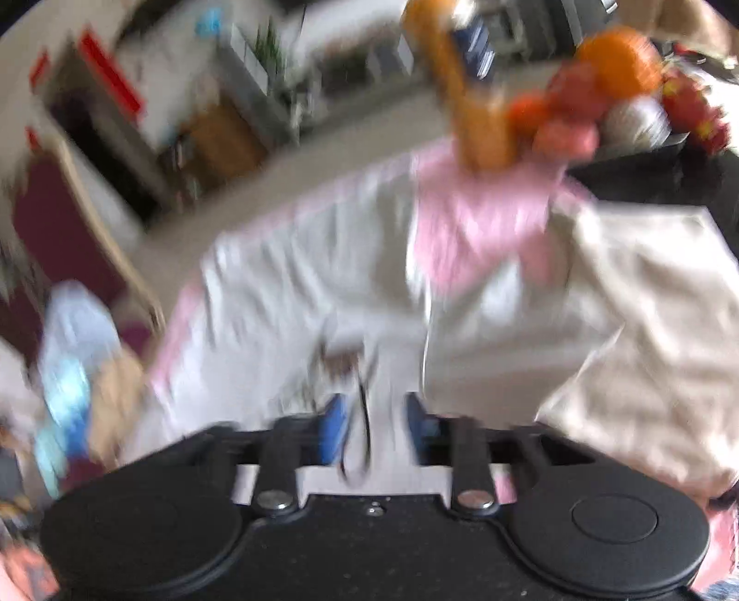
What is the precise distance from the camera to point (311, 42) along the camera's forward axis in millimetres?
1688

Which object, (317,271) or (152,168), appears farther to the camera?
(152,168)

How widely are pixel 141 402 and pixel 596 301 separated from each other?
62.6 centimetres

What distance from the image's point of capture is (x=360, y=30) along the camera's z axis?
160.1 cm

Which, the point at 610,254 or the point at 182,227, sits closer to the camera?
the point at 610,254

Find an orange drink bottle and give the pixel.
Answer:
[470,102]

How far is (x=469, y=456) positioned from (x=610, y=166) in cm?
42.7

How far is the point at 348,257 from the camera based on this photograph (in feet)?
1.48

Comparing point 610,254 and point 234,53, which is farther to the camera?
point 234,53

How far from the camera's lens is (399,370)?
1.040 ft

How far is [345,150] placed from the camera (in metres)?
1.71

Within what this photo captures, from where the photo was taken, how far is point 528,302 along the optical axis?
29.3cm

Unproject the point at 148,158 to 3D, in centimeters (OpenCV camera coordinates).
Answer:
(-176.6, -126.6, 202.9)

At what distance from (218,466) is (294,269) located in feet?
1.46

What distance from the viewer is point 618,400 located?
0.19 metres

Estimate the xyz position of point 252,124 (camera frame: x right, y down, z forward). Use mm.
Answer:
(-858, -1365, 2000)

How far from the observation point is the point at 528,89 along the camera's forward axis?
1379 mm

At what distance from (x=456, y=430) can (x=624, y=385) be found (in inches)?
7.34

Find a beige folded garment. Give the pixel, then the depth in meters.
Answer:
(646, 323), 0.200 meters
